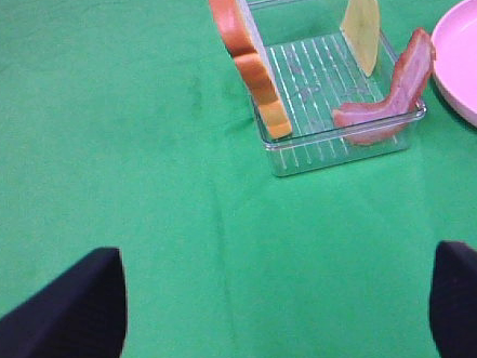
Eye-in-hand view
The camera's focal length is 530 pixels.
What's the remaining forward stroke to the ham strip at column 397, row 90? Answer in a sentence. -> Counting only the direction the gripper points, the ham strip at column 397, row 90 is ahead of the jaw tips by 33.3 cm.
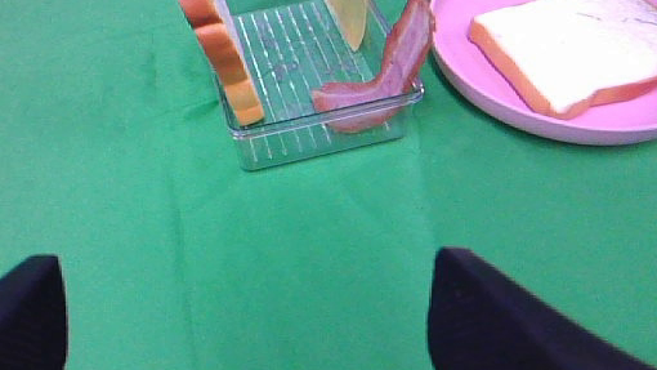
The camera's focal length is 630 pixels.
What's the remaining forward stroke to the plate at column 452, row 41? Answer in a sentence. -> Counting only the direction the gripper points, the plate at column 452, row 41 is ahead of the jaw tips by 39.4 cm.
